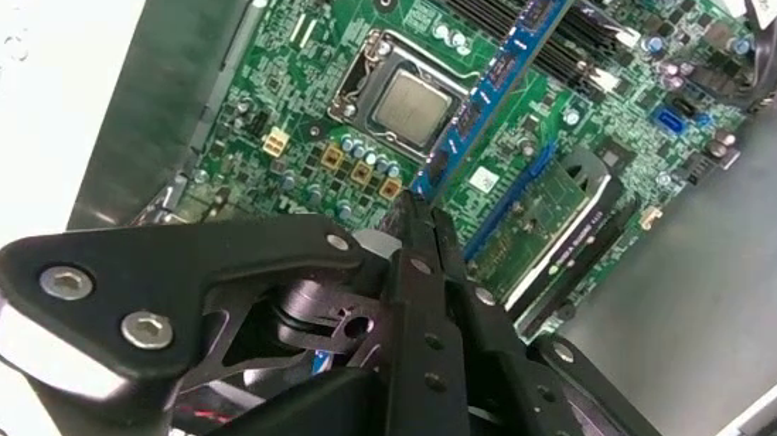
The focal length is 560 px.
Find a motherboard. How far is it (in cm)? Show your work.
Location: (384, 23)
Edge pixels: (252, 39), (696, 182)
Size in the image = √((696 - 252)² + (182 - 39)²) = 466 px
Real size ≈ 25.0 cm
Distance = focal length · real size / size in the image = 560 · 25.0 / 466 = 30.0 cm
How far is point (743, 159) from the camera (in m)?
0.286
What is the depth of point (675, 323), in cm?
28.0
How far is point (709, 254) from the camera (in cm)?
28.0
